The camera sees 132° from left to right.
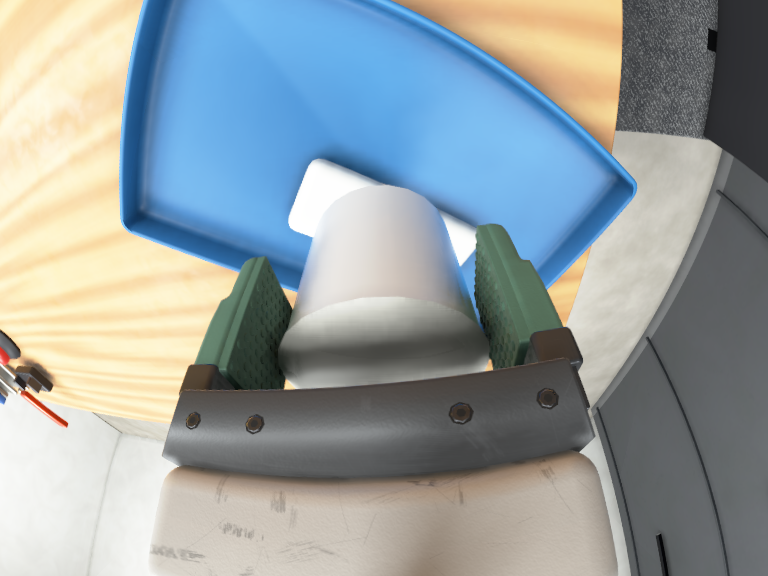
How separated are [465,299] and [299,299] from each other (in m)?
0.059

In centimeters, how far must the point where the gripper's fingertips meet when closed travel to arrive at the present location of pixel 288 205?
14.1

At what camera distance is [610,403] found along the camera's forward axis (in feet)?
6.881

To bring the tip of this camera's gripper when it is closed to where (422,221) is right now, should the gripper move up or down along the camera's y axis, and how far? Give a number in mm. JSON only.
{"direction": "up", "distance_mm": 23}

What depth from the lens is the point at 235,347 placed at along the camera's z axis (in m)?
0.092

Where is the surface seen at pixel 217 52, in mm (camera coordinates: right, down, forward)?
(-105, -149, 155)

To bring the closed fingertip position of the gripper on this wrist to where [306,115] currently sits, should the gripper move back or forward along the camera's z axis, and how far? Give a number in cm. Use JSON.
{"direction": "forward", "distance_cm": 6.0}

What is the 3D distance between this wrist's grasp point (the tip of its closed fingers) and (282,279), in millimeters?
155

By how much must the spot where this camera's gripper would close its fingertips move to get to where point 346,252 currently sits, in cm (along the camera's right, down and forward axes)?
(-1.0, -0.8, -1.4)

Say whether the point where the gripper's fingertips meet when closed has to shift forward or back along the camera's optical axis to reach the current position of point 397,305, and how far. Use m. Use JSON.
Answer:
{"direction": "back", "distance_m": 0.036}

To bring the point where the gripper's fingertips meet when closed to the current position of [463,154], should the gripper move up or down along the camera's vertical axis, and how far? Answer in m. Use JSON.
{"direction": "up", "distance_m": 0.088}

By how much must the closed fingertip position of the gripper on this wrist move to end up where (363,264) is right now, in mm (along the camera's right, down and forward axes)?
(-4, -3, -23)

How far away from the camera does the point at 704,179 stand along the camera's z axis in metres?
0.923

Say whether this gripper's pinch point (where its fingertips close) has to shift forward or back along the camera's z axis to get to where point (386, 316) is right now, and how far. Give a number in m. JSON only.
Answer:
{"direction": "back", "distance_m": 0.036}

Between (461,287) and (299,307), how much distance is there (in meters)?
0.058

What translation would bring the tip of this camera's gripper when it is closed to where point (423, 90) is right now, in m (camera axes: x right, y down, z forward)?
(0.028, -0.119, 0.050)

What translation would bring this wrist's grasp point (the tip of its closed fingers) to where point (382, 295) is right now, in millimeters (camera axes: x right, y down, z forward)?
(3, 6, -36)

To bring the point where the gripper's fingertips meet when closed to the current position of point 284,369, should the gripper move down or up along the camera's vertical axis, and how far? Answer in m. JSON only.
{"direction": "down", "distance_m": 0.035}

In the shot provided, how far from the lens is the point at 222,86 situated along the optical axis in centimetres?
17.2

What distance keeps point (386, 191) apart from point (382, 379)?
0.272 feet
